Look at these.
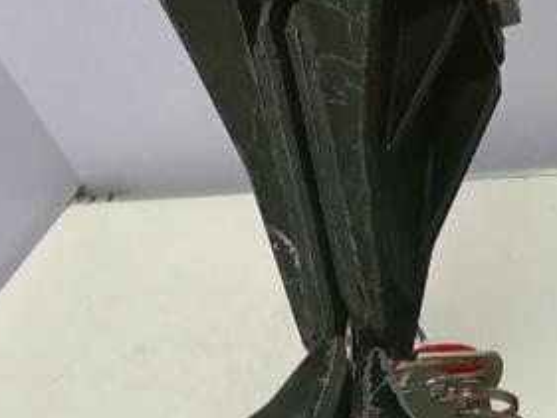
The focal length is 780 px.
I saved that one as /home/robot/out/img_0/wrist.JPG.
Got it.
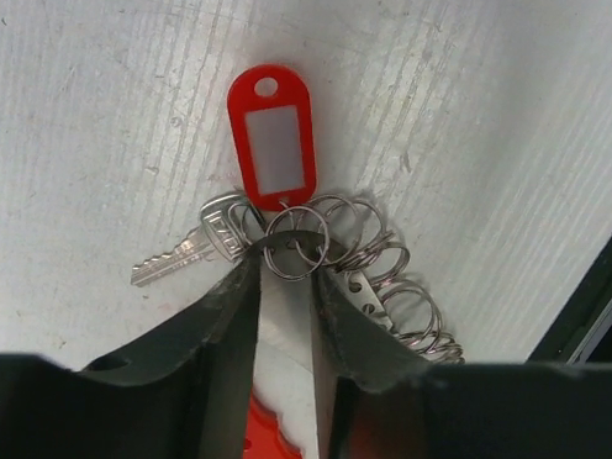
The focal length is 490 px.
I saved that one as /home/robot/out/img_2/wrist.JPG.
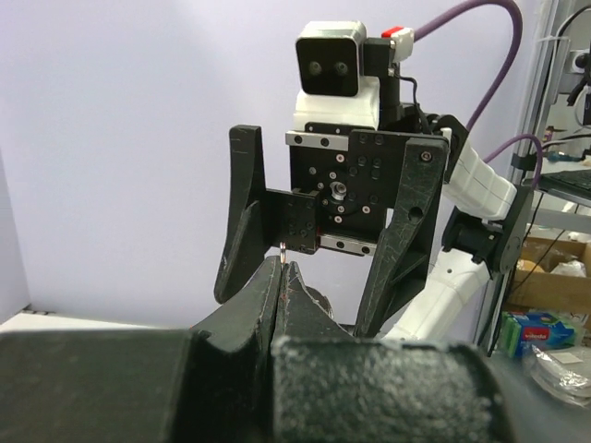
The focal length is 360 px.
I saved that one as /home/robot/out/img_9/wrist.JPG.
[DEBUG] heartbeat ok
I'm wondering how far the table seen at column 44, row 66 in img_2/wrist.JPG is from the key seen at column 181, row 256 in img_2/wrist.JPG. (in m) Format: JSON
{"value_m": 0.070}
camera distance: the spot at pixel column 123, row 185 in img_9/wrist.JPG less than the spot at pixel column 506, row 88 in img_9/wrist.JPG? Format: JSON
{"value": false}
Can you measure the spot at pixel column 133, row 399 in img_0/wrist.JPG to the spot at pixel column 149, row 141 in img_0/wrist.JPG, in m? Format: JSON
{"value_m": 0.379}
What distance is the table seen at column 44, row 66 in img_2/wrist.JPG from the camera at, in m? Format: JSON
{"value_m": 0.135}
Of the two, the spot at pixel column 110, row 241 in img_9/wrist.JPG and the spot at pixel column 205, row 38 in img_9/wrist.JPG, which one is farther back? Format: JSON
{"value": "spot at pixel column 110, row 241 in img_9/wrist.JPG"}
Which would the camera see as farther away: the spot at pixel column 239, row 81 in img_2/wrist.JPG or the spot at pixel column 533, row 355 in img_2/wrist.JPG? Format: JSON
{"value": "spot at pixel column 533, row 355 in img_2/wrist.JPG"}
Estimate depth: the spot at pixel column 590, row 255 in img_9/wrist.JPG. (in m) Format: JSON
{"value_m": 0.884}
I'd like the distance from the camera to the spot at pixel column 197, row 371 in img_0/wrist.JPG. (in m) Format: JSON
{"value_m": 0.710}
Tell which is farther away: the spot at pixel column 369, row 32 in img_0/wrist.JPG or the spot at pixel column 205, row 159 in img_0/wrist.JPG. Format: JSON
{"value": "spot at pixel column 205, row 159 in img_0/wrist.JPG"}
